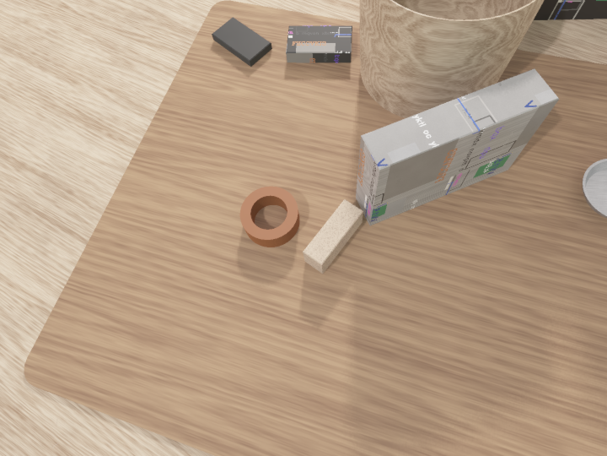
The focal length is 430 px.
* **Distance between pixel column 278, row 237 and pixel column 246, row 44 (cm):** 22.9
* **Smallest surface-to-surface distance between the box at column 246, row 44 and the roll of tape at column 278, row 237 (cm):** 15.6
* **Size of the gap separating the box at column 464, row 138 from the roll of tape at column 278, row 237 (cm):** 5.3
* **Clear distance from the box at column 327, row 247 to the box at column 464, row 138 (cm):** 0.5
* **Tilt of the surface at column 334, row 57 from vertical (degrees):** 1
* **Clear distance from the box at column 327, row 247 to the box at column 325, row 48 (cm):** 17.0
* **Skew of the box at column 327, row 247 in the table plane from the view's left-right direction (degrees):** 53
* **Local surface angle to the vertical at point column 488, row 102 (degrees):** 90
